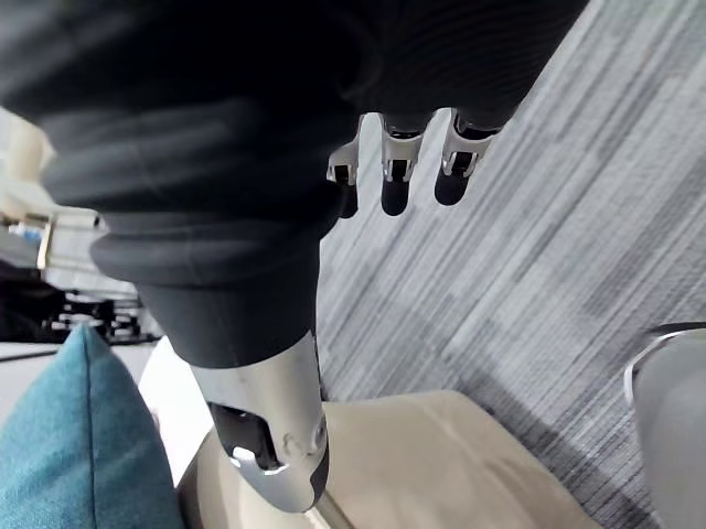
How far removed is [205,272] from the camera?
0.052 m

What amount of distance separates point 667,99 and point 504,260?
31.3cm

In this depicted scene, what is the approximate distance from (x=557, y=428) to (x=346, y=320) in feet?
1.550

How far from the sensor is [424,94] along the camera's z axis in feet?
0.227

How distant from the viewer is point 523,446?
19.05 inches

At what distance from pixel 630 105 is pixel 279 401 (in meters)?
0.679

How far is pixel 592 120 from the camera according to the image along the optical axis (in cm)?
52.7

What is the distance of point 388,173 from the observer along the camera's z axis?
17.0 cm

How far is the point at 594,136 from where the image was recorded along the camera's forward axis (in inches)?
20.54

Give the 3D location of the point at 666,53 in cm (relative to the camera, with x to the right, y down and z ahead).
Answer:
(47.2, -32.9, 47.1)

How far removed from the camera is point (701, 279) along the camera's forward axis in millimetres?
416

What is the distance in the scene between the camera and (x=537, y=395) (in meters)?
0.520

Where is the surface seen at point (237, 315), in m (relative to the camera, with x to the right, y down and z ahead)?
(-0.019, 0.007, 0.058)

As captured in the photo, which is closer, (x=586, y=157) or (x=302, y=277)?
(x=302, y=277)

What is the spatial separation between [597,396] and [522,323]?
0.139m

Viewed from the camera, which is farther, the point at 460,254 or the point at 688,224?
the point at 460,254

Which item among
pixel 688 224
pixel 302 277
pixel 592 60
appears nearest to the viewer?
pixel 302 277

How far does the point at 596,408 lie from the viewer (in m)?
0.470

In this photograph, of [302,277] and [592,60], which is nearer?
[302,277]

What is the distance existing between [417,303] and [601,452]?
36.6 centimetres

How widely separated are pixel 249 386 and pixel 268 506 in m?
0.250

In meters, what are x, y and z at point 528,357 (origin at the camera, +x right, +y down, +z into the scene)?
(0.297, 0.129, 0.536)

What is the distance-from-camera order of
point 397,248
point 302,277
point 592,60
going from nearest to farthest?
point 302,277
point 592,60
point 397,248
